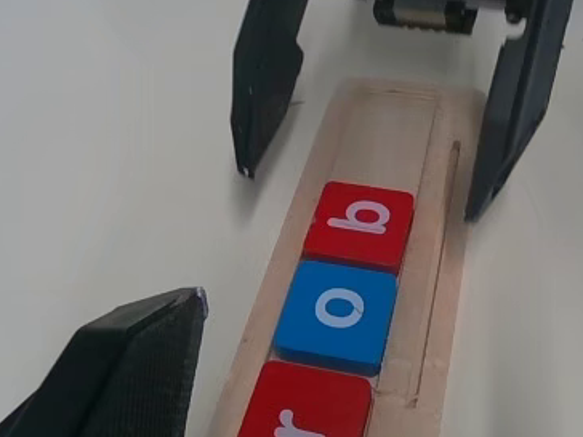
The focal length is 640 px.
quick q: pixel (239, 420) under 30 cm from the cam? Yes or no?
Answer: Yes.
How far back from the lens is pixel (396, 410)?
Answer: 0.164 m.
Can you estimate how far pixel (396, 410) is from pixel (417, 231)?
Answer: 0.062 m.
